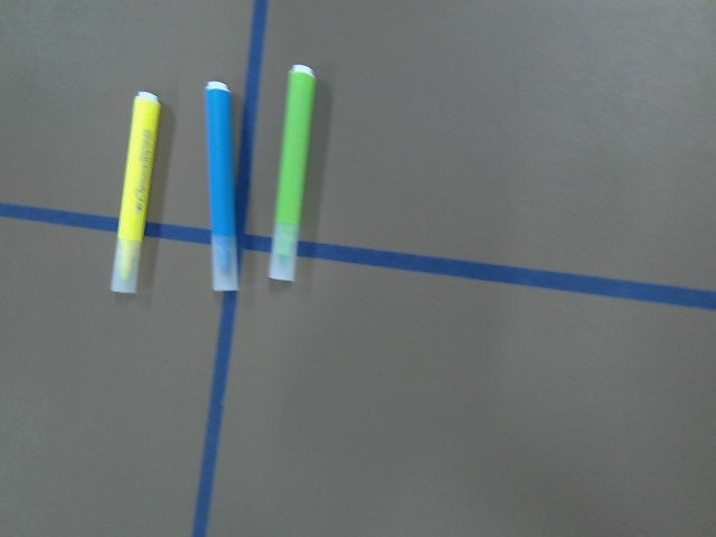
The estimated depth of point <427, 224> from the camera is 31.2 centimeters.
Relative to the camera, point <571, 215> sits at a depth of 29.5 centimeters.
In camera coordinates, point <533, 50> has a depth of 30.3 centimeters.
